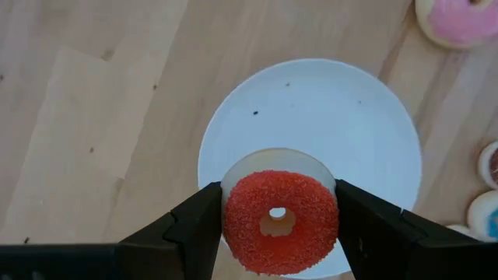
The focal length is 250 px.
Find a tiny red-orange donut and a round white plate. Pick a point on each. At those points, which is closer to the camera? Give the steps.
Tiny red-orange donut: pixel (280, 222), depth ≈ 9.4 cm
Round white plate: pixel (311, 117), depth ≈ 23.0 cm
Compare the depths: 9.4 < 23.0
Closer: tiny red-orange donut
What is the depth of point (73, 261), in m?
0.036
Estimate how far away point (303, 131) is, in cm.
23.2
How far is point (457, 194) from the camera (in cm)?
25.1
